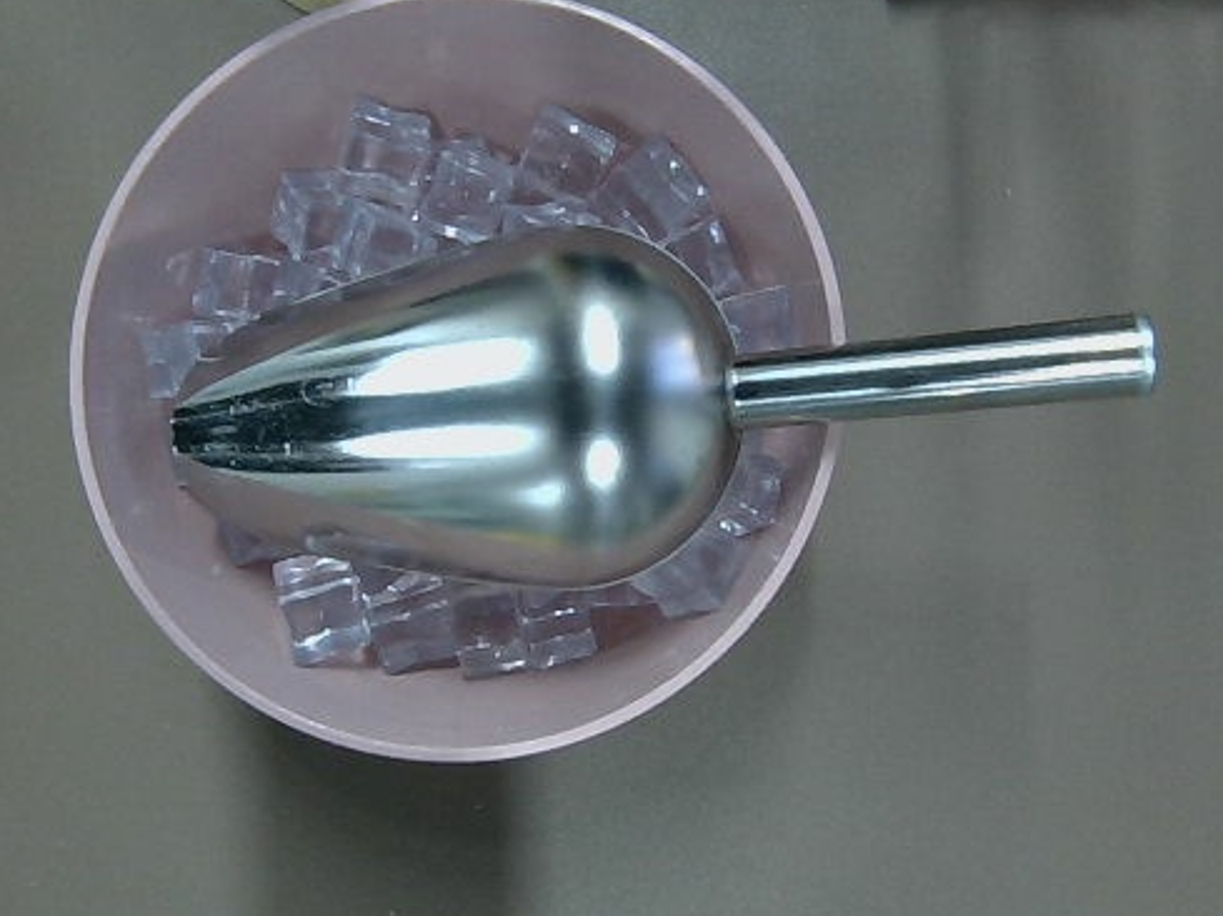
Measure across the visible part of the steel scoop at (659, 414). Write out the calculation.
True span ≈ 8.1 cm
Edge pixels: (635, 580), (682, 263)
Span in pixels = √((682 - 635)² + (580 - 263)²) = 320 px
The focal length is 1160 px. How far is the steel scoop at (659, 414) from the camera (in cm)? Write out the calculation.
Distance from the camera = focal length × true span / span in pixels = 1160 × 8.1 / 320 = 29.4 cm
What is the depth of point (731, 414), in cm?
27.8
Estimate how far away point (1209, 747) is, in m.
0.374
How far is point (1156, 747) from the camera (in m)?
0.375
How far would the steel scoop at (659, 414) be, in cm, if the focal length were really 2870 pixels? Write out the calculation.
Distance from the camera = focal length × true span / span in pixels = 2870 × 8.1 / 320 = 72.6 cm
